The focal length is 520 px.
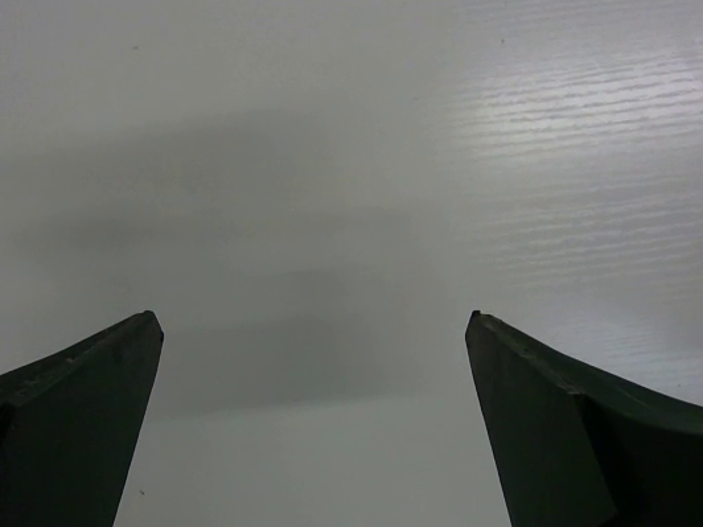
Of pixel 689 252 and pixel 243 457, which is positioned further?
pixel 243 457

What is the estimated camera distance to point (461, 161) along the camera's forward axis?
22.6 cm

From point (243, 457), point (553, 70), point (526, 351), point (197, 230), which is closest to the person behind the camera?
point (526, 351)

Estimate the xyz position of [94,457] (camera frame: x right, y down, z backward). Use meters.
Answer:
(-0.055, 0.042, -0.109)

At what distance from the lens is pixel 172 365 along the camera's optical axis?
0.850ft

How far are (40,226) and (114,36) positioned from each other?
0.098 metres

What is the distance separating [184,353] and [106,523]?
14.6 cm

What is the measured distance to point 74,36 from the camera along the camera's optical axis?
8.86 inches

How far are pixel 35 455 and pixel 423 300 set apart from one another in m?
0.178

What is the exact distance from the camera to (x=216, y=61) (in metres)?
0.223

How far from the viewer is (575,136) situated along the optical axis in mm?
220

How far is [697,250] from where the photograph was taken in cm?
22.7

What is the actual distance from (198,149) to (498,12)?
0.461ft

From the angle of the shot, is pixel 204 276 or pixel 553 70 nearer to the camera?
pixel 553 70

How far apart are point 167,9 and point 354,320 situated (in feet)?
0.530

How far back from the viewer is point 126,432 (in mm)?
125

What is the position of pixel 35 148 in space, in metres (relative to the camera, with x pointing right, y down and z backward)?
(-0.150, -0.055, -0.238)

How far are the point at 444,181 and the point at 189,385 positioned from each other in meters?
0.161

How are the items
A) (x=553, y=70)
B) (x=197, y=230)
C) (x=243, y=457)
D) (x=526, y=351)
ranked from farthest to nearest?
(x=243, y=457) > (x=197, y=230) > (x=553, y=70) > (x=526, y=351)

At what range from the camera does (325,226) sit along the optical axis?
23.7 cm

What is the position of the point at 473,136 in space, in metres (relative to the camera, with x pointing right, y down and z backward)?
(0.052, -0.054, -0.223)

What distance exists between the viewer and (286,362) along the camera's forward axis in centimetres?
25.4

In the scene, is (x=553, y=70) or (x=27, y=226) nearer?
(x=553, y=70)
